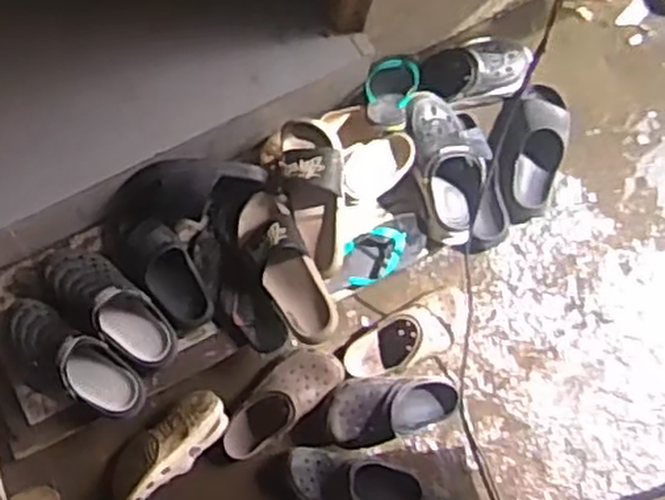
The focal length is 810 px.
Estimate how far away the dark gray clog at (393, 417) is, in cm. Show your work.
Edges: (326, 416), (458, 406)
True size ≈ 25.8 cm
Size in the image = √((458 − 326)² + (416 − 406)²) = 132 px
Depth = focal length × true size / size in the image = 810 × 25.8 / 132 = 158.3 cm
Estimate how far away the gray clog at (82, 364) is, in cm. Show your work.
Edges: (2, 313), (141, 406)
True size ≈ 31.1 cm
Size in the image = √((141 − 2)² + (406 − 313)²) = 167 px
Depth = focal length × true size / size in the image = 810 × 31.1 / 167 = 150.8 cm
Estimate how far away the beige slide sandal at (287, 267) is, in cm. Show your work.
Edges: (249, 198), (322, 342)
True size ≈ 29.8 cm
Size in the image = √((322 − 249)² + (342 − 198)²) = 161 px
Depth = focal length × true size / size in the image = 810 × 29.8 / 161 = 149.9 cm
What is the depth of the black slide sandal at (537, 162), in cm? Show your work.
Edges: (554, 89), (510, 220)
True size ≈ 28.6 cm
Size in the image = √((554 − 510)² + (220 − 89)²) = 138 px
Depth = focal length × true size / size in the image = 810 × 28.6 / 138 = 167.9 cm
